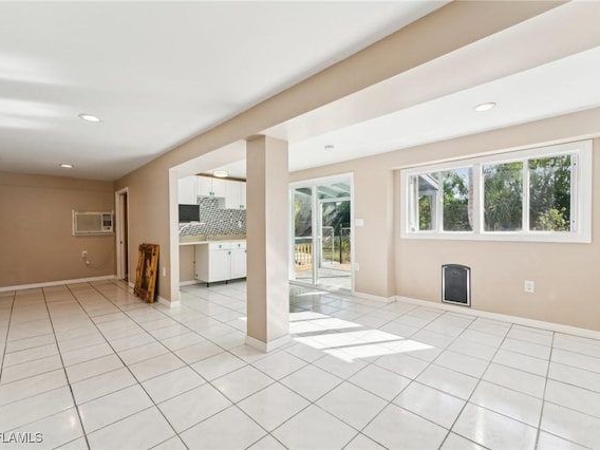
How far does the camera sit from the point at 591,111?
2669mm

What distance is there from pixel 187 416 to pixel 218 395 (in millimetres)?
258

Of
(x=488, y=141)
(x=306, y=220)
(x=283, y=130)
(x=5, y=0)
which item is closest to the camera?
(x=5, y=0)

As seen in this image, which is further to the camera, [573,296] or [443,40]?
[573,296]

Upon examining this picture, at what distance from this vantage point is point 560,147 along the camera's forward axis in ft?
9.87

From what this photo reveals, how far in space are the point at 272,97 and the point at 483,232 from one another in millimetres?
3093

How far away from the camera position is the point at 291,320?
362cm

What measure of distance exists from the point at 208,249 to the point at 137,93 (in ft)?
11.6

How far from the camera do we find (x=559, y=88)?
7.36ft

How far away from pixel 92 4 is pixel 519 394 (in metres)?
3.47

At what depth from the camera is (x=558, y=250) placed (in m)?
3.03

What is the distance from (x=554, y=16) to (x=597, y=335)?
3.29 metres

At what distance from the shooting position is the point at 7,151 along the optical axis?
4.07 meters

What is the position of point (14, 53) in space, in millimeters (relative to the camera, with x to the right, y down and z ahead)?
(-1752, -1055, 1786)

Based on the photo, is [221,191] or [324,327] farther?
[221,191]

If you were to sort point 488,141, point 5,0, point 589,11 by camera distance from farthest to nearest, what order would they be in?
point 488,141 > point 5,0 > point 589,11

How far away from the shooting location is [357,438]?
1.61 metres

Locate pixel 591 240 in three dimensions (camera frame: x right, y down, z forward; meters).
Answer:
(3.00, 0.16, 2.83)

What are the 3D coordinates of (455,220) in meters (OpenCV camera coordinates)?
(2.18, -0.07, 3.89)

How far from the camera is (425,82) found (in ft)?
5.38

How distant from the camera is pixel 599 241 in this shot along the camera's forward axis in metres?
2.79

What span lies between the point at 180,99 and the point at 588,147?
4036mm

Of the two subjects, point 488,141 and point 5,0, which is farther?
point 488,141
